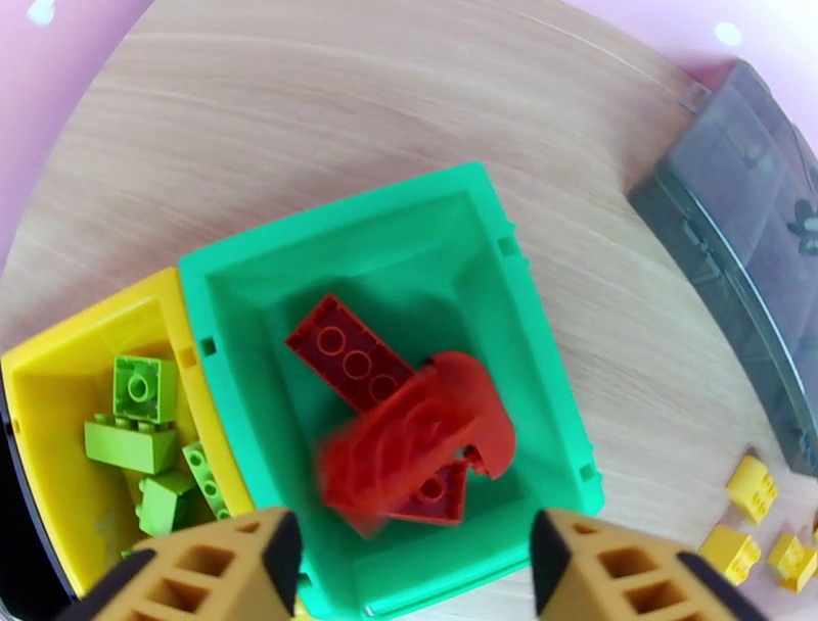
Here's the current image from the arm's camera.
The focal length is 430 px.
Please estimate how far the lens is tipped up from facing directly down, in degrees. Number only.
9

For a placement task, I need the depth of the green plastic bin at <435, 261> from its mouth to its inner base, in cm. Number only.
7.7

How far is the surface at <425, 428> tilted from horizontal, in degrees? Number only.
11

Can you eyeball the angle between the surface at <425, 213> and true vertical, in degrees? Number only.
2

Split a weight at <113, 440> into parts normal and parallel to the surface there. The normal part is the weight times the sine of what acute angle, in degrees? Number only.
89

